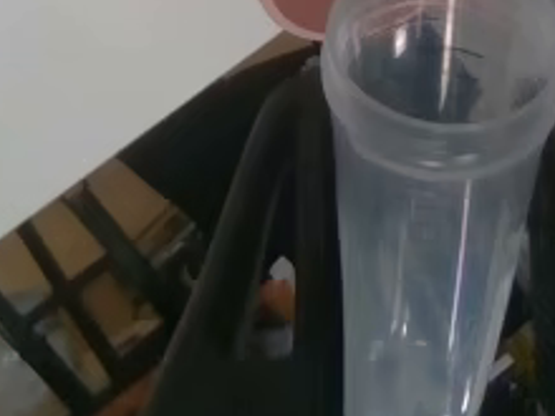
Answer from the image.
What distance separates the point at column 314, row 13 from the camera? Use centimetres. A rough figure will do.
25
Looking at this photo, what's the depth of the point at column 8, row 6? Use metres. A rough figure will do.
0.27
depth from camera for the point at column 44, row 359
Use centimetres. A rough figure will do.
90
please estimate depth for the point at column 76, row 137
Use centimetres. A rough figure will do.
37
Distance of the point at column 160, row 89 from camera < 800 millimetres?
Yes.
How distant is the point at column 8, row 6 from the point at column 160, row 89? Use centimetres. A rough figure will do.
11
